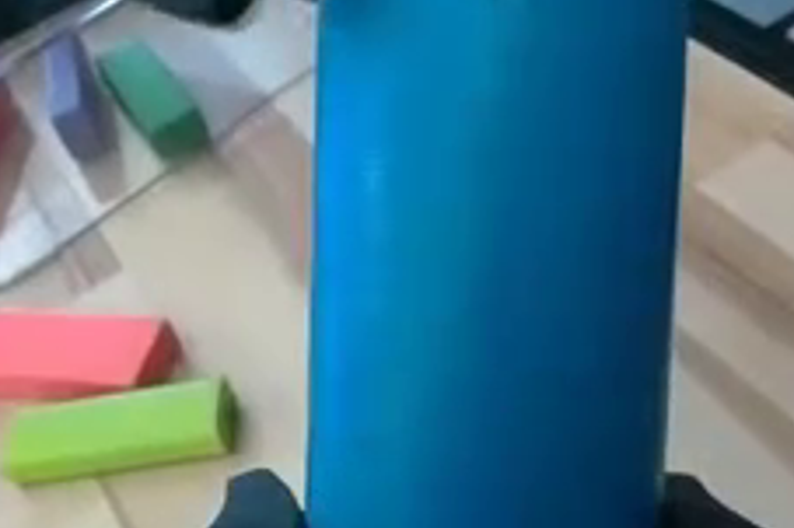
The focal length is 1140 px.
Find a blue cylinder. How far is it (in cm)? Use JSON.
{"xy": [505, 26], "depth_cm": 8.2}
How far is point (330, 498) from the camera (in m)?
0.092
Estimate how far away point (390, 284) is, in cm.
8.8
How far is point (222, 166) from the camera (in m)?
0.460
